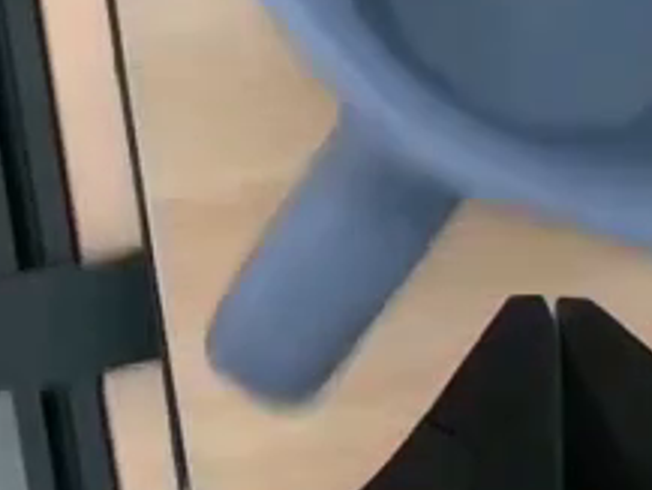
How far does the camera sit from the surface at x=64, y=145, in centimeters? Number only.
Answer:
23
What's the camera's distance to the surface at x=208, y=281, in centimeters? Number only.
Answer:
19
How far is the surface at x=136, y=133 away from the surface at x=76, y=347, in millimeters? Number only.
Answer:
64
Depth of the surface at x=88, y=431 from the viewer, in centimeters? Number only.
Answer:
23
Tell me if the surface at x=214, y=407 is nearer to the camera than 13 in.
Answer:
yep
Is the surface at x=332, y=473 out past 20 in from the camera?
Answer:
nope
